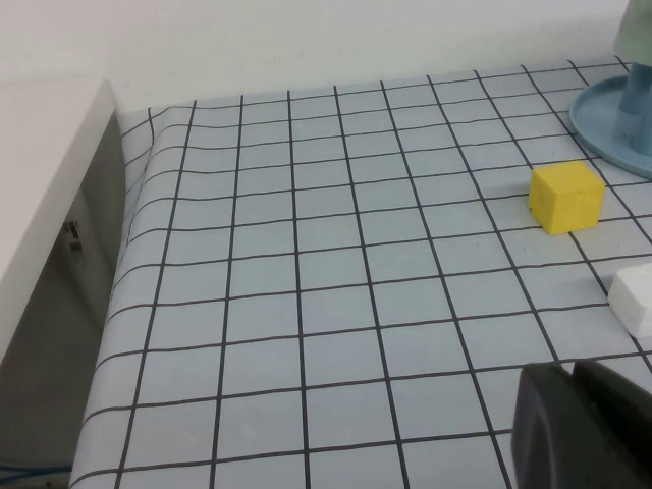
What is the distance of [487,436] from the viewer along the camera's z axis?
352 mm

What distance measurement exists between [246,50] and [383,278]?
1.148 ft

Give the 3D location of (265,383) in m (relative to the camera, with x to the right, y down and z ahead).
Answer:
(-0.040, 0.084, 0.391)

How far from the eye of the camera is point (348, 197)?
0.55m

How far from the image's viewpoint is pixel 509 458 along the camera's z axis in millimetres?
341

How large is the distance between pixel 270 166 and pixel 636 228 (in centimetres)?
32.0

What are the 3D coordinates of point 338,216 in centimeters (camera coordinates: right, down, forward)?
(0.9, -2.9, 52.3)

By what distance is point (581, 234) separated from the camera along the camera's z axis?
48.9cm

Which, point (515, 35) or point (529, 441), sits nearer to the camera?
point (529, 441)

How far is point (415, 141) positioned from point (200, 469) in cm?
38.2

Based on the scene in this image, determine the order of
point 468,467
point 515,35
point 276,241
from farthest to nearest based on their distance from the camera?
point 515,35
point 276,241
point 468,467

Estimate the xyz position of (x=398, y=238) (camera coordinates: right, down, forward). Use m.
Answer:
(0.056, -0.009, 0.496)

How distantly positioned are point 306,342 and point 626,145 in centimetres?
36.2

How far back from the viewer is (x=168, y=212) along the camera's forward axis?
54.1cm

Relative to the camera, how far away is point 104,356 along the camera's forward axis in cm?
41.6

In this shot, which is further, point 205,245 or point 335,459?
point 205,245

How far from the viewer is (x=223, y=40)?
0.67m

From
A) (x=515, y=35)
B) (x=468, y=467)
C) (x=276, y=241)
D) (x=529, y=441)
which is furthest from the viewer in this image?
(x=515, y=35)

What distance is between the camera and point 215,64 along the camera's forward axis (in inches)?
27.07

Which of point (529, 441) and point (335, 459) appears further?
point (335, 459)

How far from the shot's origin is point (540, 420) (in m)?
0.10

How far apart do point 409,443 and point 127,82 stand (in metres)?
0.53

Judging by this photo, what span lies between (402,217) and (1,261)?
0.30 meters
